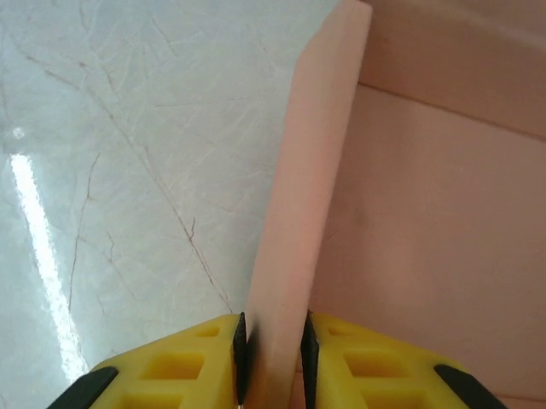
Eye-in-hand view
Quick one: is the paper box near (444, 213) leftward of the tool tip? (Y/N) N
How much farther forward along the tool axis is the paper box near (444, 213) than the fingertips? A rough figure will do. 4 cm
